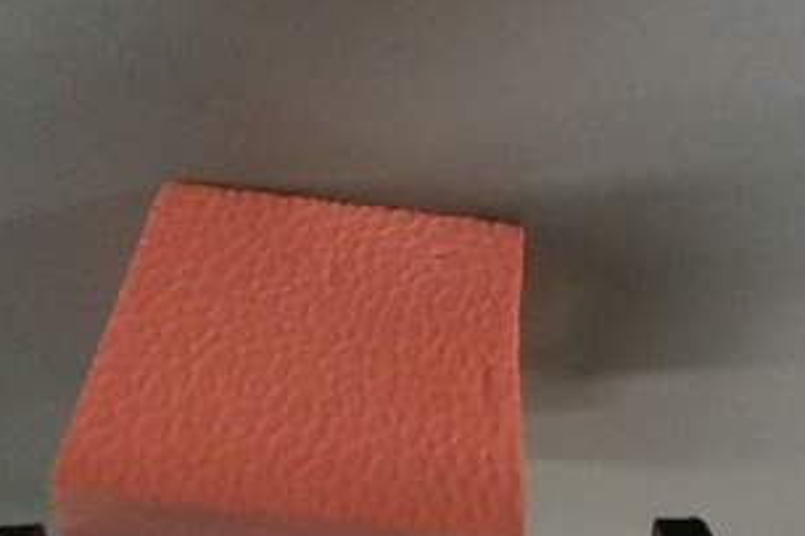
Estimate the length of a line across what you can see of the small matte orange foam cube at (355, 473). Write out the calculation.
True size: about 5.9 cm
Opposite edges: (65, 443), (524, 492)
Apparent size = sqrt((524 - 65)^2 + (492 - 443)^2) = 462 px
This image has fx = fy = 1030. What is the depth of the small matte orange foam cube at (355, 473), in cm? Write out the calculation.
Depth = focal length * true size / apparent size = 1030 * 5.9 / 462 = 13.2 cm
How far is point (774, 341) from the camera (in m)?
0.185
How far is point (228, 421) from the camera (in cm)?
13.4
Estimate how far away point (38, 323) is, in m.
0.193
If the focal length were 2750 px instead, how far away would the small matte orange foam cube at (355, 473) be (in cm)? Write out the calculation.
Depth = focal length * true size / apparent size = 2750 * 5.9 / 462 = 35.1 cm
